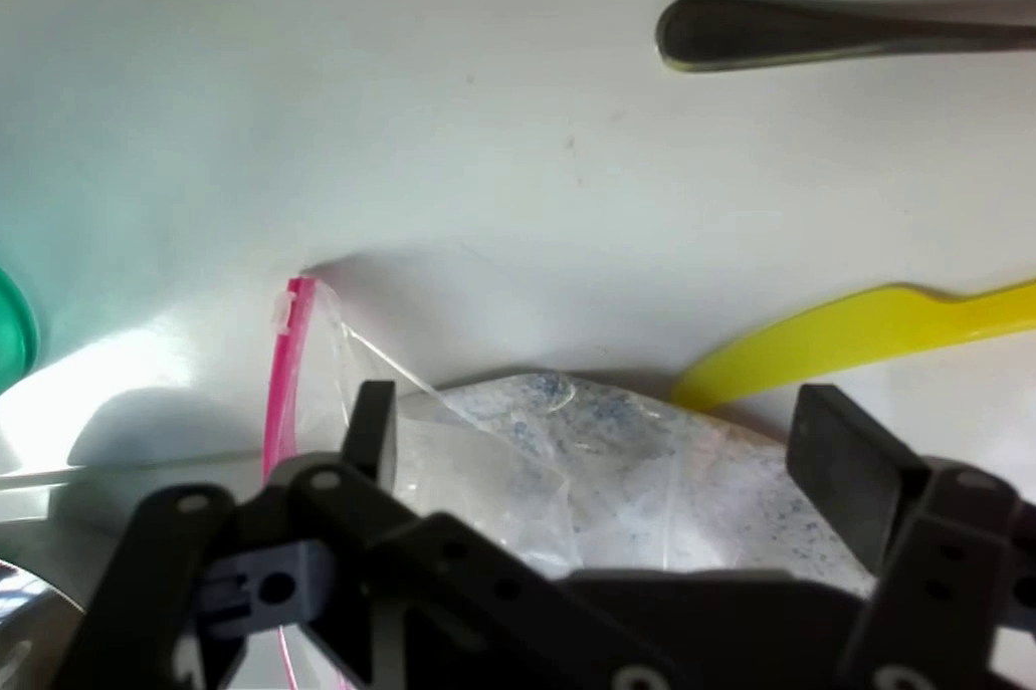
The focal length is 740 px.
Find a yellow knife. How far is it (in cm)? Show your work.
Position in the image: (868, 345)
Endpoints: (871, 289), (887, 359)
Apparent span = √((887 - 871)² + (359 - 289)²) = 72 px
True span ≈ 2.3 cm
Depth = focal length · true span / apparent span = 740 · 2.3 / 72 = 23.6 cm
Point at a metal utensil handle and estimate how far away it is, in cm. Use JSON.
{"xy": [808, 31], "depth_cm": 19.2}
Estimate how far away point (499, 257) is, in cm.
23.8
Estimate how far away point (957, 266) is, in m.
0.210
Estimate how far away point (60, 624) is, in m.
0.318
